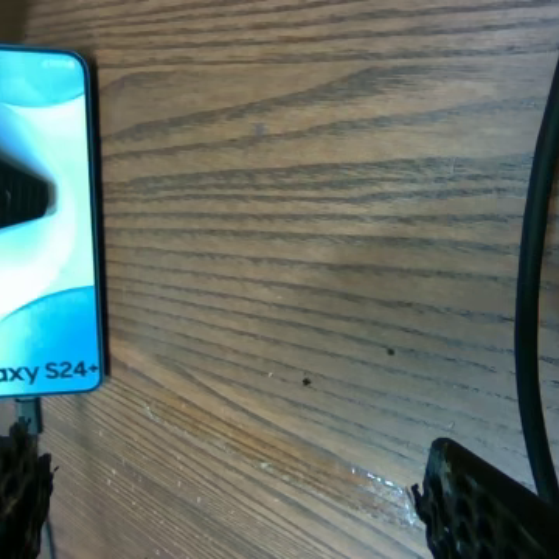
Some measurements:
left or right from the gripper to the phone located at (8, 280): left
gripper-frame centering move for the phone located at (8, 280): 0.105 m to the left, 0.022 m down
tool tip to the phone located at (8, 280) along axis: 0.129 m
